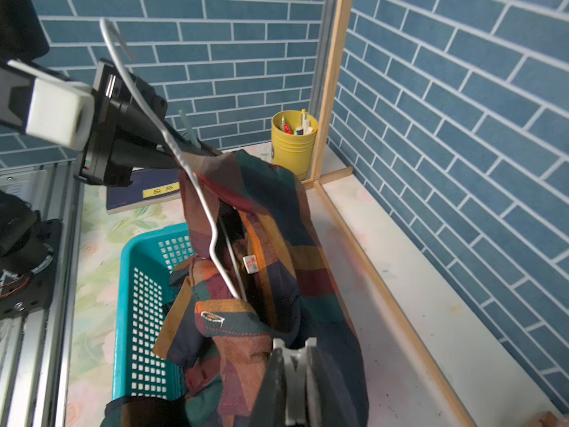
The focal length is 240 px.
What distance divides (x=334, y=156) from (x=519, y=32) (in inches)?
19.56

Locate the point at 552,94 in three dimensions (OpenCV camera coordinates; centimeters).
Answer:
(38.9, -16.1, 34.5)

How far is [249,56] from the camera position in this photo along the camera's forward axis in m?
0.677

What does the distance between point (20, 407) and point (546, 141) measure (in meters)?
0.850

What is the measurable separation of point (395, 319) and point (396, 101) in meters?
0.458

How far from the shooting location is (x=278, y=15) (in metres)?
0.642

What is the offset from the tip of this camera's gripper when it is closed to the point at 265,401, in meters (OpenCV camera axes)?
(-0.008, -0.004, -0.028)

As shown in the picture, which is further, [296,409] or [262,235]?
[262,235]

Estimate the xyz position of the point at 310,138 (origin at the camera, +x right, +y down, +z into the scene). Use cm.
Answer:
(6.5, -17.1, 59.6)

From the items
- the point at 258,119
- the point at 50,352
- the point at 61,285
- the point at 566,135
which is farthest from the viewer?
the point at 258,119

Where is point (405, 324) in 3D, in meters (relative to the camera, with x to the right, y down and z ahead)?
(0.236, 0.202, 0.455)

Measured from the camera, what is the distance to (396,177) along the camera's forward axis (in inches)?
24.64

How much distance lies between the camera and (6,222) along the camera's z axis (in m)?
0.380

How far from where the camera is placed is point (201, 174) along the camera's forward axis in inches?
8.57

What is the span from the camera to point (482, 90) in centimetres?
41.4

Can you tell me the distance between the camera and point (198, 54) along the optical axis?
624 mm

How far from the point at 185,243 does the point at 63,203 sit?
1.192ft

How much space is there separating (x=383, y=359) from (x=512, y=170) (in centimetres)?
37.9

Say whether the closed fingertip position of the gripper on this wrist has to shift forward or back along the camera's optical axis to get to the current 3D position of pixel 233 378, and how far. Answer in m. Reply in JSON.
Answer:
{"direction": "forward", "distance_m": 0.096}

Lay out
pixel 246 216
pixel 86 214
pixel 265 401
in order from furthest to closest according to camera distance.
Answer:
pixel 86 214
pixel 246 216
pixel 265 401

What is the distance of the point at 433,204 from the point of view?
0.550 meters

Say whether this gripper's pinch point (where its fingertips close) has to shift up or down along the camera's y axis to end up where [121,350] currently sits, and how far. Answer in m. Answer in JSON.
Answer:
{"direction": "down", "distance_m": 0.106}

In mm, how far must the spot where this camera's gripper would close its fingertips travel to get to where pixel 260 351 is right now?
100

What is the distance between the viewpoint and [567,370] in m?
0.371

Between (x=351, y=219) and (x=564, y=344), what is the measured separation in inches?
16.84

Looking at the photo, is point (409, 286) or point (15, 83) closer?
point (15, 83)

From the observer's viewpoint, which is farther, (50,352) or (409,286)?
(409,286)
